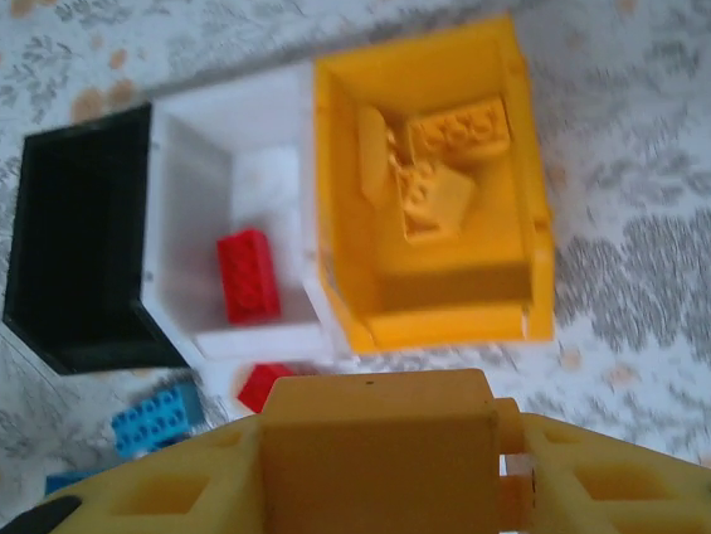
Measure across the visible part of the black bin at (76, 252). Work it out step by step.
Real span ~ 18.1 cm
Edge pixels: (65, 128), (98, 370)
Span in pixels = sqrt((98 - 65)**2 + (370 - 128)**2) = 244 px
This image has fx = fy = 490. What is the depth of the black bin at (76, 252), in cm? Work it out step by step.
Depth = focal length * real span / span in pixels = 490 * 18.1 / 244 = 36.3 cm
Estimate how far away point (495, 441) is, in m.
0.078
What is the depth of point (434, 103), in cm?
33.5
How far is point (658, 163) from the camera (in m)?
0.306
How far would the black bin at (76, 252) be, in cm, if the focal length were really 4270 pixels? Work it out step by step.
Depth = focal length * real span / span in pixels = 4270 * 18.1 / 244 = 316.8 cm
